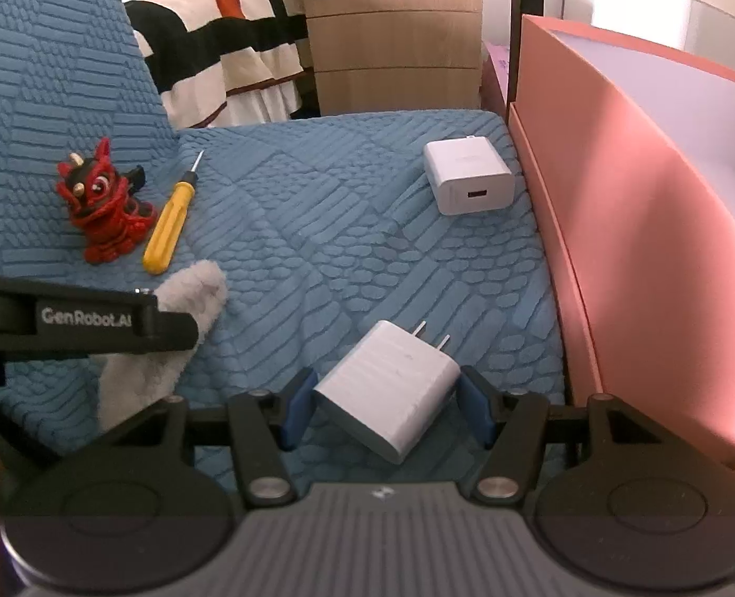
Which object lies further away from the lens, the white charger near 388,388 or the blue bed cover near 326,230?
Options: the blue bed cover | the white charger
the blue bed cover
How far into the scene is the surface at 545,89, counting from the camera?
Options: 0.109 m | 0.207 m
0.207 m
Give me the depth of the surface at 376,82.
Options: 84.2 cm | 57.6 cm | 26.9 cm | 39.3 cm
84.2 cm
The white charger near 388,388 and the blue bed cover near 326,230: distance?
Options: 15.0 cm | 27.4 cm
15.0 cm
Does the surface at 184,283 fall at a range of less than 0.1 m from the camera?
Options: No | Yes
No
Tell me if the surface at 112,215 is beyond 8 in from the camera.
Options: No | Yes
Yes
